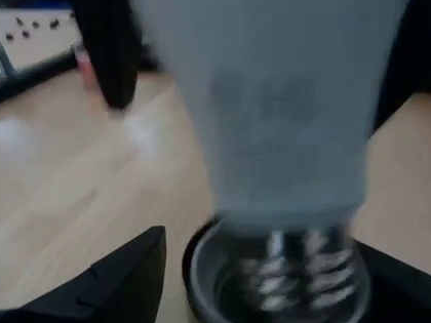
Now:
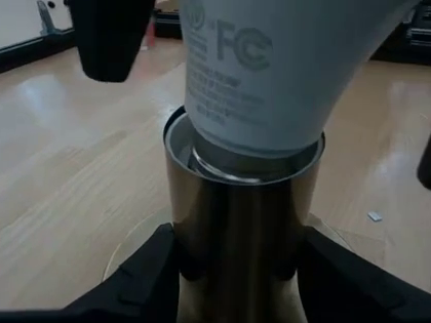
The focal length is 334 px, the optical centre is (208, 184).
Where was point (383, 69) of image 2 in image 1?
hidden
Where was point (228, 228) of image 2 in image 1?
moved
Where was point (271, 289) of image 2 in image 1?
moved
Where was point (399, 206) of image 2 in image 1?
hidden
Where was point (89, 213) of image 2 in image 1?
hidden
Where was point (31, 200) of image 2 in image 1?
[0, 285]
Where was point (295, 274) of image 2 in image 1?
on the gripper
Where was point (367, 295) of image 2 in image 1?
on the gripper
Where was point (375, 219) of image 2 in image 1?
hidden
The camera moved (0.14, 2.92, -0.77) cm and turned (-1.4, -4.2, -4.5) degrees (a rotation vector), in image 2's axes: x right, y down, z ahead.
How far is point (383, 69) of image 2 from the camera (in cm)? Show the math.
Same point in image 1: hidden, so can't triangulate
Depth ~ 33.6 cm
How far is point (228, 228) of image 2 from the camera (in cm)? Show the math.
Same point in image 1: it moved, so can't triangulate
Depth ~ 7.9 cm
